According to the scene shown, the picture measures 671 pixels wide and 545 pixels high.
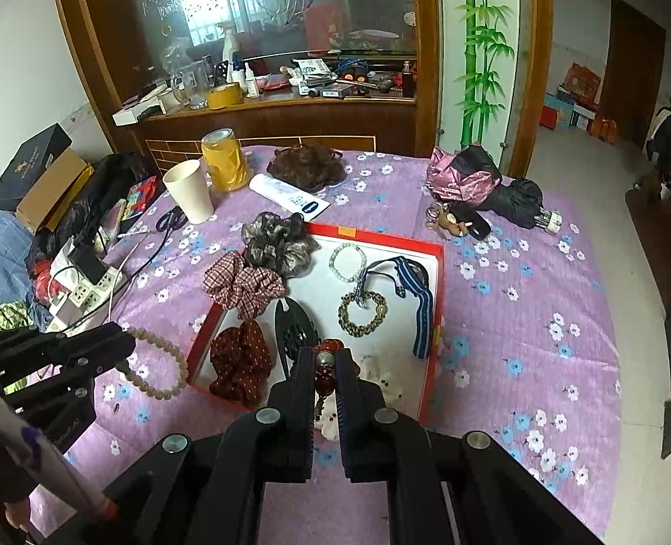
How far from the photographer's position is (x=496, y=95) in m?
0.610

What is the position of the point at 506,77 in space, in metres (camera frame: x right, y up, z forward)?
(0.446, 0.501, 0.560)

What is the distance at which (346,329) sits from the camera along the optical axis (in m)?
0.340

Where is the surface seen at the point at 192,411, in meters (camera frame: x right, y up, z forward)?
(-0.163, -0.160, 0.291)

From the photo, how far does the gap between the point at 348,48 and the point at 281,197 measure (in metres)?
0.544

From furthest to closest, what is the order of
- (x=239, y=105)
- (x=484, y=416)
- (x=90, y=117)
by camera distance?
(x=90, y=117)
(x=239, y=105)
(x=484, y=416)

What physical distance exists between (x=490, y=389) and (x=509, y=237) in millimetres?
256

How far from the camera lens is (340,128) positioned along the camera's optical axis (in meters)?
0.715

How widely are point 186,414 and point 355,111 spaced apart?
71.1 cm

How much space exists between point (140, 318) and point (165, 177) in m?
0.245

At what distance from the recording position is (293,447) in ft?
0.228

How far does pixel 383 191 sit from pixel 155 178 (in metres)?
0.977

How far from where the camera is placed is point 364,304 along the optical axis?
0.359 m

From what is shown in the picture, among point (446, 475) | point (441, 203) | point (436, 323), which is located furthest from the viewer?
point (441, 203)

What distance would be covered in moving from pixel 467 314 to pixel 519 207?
218 millimetres

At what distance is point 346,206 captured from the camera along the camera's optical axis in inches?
19.42

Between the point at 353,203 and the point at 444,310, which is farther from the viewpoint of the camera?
the point at 353,203

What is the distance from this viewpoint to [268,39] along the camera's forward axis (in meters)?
0.713

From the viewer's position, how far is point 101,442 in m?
0.255

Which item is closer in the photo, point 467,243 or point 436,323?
point 436,323

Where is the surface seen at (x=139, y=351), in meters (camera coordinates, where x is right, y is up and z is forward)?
(-0.268, -0.108, 0.338)

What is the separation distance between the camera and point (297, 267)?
14.94 inches

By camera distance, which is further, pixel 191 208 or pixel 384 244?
pixel 191 208
